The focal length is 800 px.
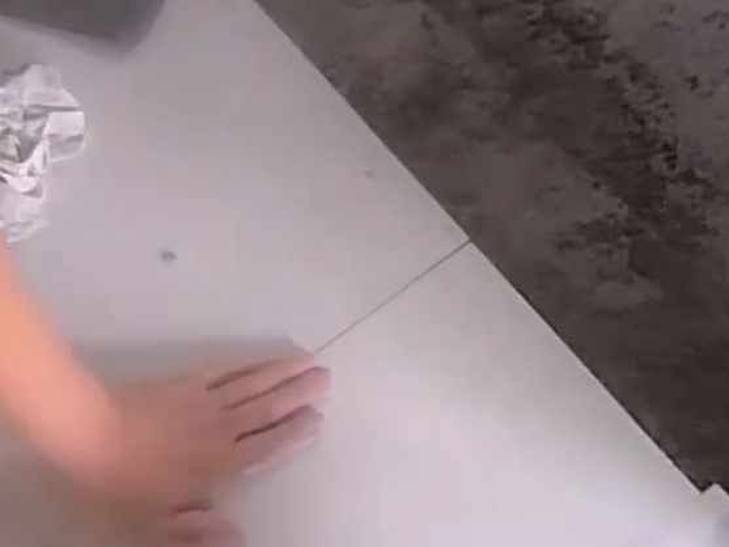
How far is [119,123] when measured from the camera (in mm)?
640

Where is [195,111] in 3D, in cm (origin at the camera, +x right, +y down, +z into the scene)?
(-13.7, -12.8, 65.2)

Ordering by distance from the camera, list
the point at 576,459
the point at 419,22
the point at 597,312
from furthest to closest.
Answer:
the point at 419,22
the point at 597,312
the point at 576,459

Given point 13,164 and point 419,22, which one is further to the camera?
point 419,22

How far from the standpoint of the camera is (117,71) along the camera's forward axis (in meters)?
0.657

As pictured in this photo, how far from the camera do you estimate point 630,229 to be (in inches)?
27.21

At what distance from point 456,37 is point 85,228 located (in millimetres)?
382

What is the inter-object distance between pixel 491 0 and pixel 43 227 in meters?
0.477

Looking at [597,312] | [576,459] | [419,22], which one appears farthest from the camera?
[419,22]

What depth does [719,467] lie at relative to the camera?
581mm

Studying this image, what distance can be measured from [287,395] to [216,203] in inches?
6.66

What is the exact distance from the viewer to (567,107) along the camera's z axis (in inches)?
29.60

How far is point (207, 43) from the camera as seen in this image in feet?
2.201

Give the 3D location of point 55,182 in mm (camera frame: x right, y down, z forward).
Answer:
(-238, -68, 611)

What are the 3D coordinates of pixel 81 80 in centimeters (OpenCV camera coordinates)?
(-22.8, -15.2, 64.8)

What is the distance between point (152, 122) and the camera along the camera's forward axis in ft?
2.116

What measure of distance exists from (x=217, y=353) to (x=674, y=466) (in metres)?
0.335

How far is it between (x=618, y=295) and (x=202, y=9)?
416 millimetres

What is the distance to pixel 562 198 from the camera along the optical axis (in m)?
0.697

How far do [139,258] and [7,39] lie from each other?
233 millimetres

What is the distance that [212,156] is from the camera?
64.4 cm
